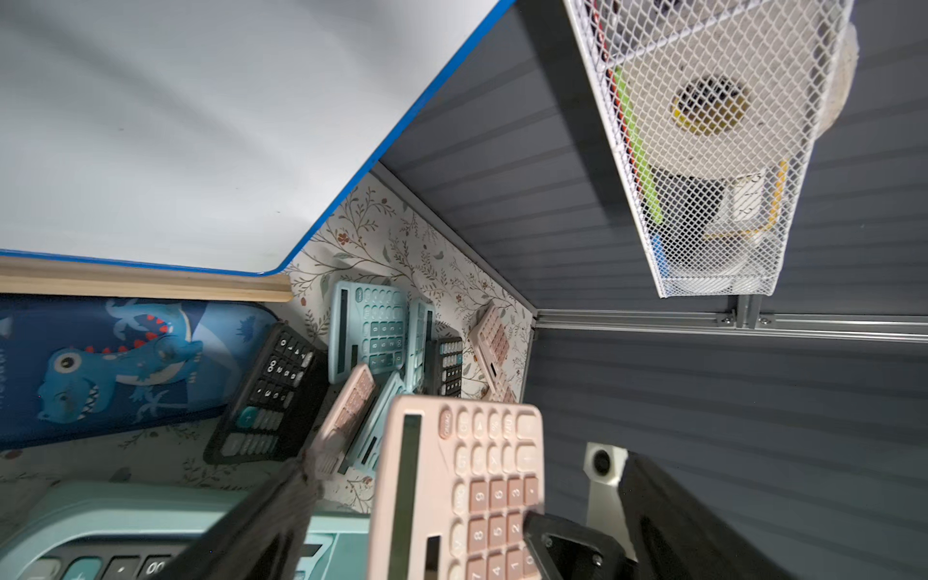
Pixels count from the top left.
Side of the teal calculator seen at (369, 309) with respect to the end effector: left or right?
left

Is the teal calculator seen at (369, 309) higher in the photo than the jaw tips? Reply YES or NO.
YES.

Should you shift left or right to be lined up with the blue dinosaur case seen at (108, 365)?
I'd say left.

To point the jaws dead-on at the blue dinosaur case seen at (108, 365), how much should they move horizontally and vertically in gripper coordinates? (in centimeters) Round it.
The gripper should go 27 cm left and 7 cm down.

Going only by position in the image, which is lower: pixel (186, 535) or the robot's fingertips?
In the image, pixel (186, 535) appears lower than the robot's fingertips.

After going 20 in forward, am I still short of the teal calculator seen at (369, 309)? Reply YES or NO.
NO

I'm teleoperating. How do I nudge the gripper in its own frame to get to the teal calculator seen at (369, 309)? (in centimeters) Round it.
In the end effector's own frame, reaching the teal calculator seen at (369, 309) takes a move of 13 cm left, 14 cm down and 33 cm forward.

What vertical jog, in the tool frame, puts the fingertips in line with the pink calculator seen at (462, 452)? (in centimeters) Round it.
For the arm to point straight at the pink calculator seen at (462, 452), its up/down shift in the gripper's own frame is 10 cm down.

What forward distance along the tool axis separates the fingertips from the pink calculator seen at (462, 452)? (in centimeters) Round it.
8 cm in the pointing direction.

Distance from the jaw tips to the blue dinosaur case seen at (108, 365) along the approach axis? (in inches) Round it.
5 in ahead.

